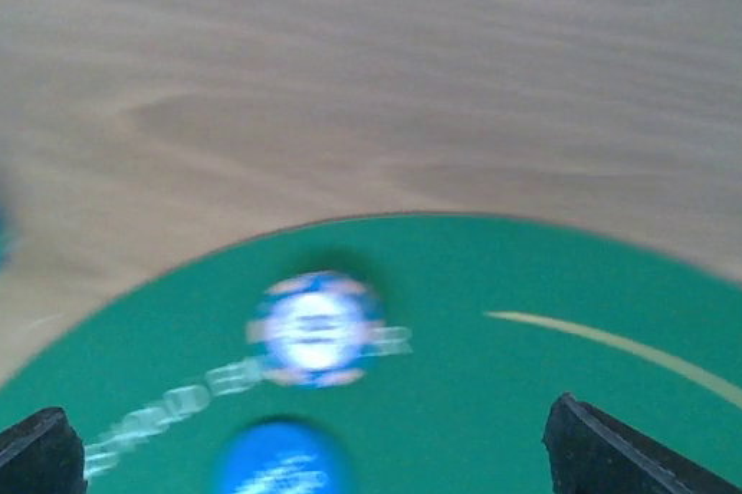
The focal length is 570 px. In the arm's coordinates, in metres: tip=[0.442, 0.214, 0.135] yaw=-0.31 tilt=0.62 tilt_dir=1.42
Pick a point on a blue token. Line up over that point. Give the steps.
Blue token: pixel (284, 471)
Spot straight below the gripper: (349, 383)
Gap right in the picture ~ -0.025 m
Gap up in the picture ~ -0.033 m
Picture right, in the arm's axes = (cos(yaw), sin(yaw)) = (cos(-0.31), sin(-0.31)) = (0.952, -0.305)
Picture up, in the arm's axes = (-sin(yaw), cos(yaw)) = (0.305, 0.952)
Move = gap right * picture right + gap up * picture up = -0.025 * (0.952, -0.305) + (-0.033) * (0.305, 0.952) = (-0.034, -0.024) m
Goal = tip + move = (0.442, 0.214) + (-0.034, -0.024) = (0.408, 0.190) m
Distance to move = sqrt((-0.034)**2 + (-0.024)**2) = 0.042 m
Lined up to begin with (within 0.02 m)? 0.042 >= 0.02, so no
